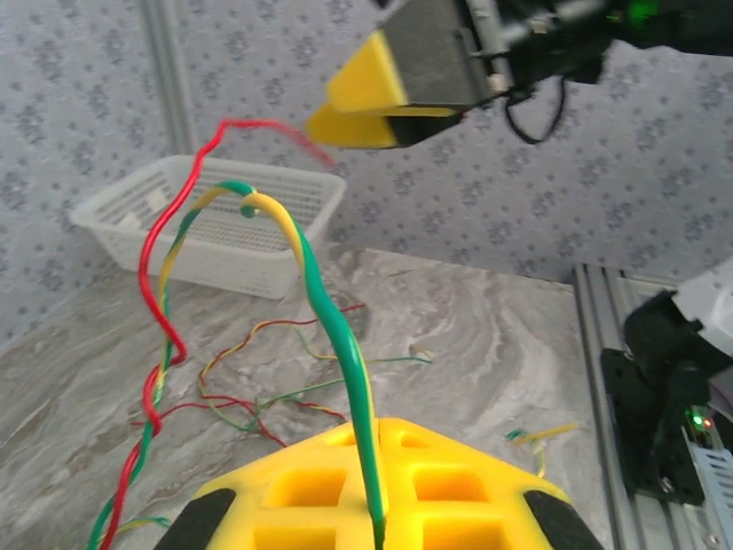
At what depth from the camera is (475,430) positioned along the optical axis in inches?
19.21

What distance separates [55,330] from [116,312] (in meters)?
0.074

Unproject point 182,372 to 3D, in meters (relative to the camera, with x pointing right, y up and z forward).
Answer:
(-0.228, -0.117, 0.538)

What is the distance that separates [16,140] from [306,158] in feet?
1.337

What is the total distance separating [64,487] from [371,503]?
490mm

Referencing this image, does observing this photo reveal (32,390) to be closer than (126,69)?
Yes

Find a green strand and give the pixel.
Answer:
(344, 344)

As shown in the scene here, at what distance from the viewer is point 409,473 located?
0.068 metres

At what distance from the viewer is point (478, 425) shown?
0.494 metres

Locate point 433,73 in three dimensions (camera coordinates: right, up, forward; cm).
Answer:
(2.9, 9.4, 20.8)

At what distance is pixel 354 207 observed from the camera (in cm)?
82.5

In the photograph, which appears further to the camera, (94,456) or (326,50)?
(326,50)

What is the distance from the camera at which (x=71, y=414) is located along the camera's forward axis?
1.586 ft

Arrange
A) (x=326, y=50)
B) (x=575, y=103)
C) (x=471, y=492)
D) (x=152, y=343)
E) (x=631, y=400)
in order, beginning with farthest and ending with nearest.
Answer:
(x=326, y=50) > (x=575, y=103) > (x=152, y=343) > (x=631, y=400) > (x=471, y=492)

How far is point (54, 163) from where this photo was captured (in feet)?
1.971

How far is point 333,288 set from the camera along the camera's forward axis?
683 mm

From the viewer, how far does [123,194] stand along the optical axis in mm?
711

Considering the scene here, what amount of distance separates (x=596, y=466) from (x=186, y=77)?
830 mm
